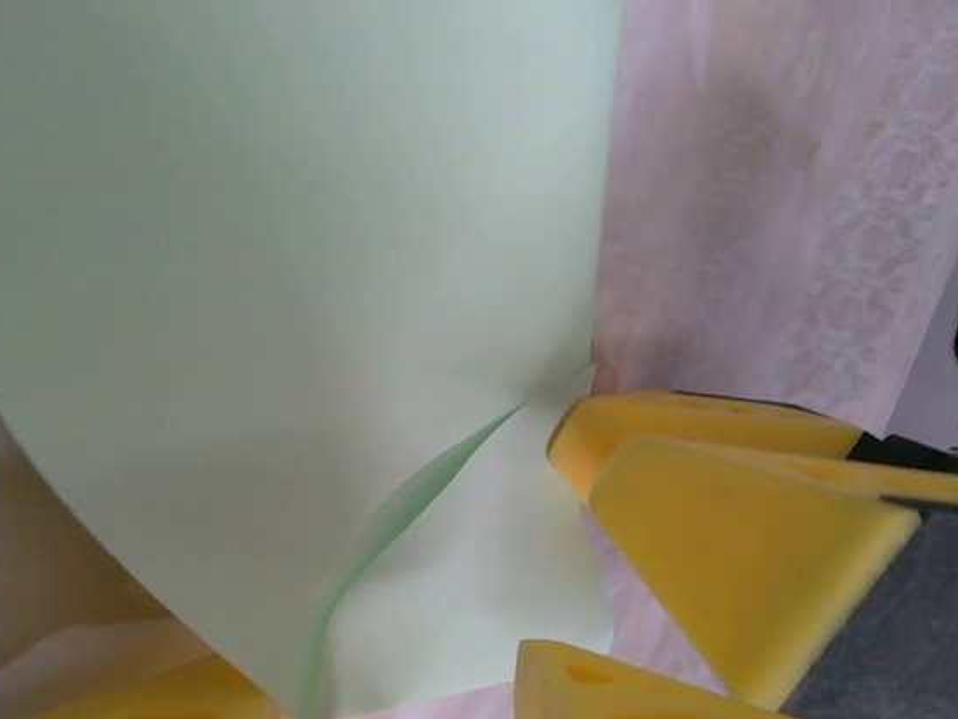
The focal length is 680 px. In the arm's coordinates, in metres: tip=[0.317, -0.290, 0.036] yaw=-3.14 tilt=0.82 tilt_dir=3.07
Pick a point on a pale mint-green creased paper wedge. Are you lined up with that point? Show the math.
Pale mint-green creased paper wedge: pixel (255, 259)
Going straight down, the gripper lands at: (321, 601)
Offset right in the picture: about -0.005 m
Offset up in the picture: about 0.054 m
Picture right, in the arm's axes = (cos(yaw), sin(yaw)) = (cos(-3.14), sin(-3.14)) = (-1.000, -0.002)
Picture up, in the arm's axes = (-sin(yaw), cos(yaw)) = (0.002, -1.000)
Move = offset right * picture right + offset up * picture up = -0.005 * (-1.000, -0.002) + 0.054 * (0.002, -1.000) = (0.005, -0.054) m
Goal = tip + move = (0.317, -0.290) + (0.005, -0.054) = (0.322, -0.344) m
Length of the move = sqrt(0.005^2 + (-0.054)^2) = 0.054 m
Lined up (within 0.02 m)? 0.054 >= 0.02, so no
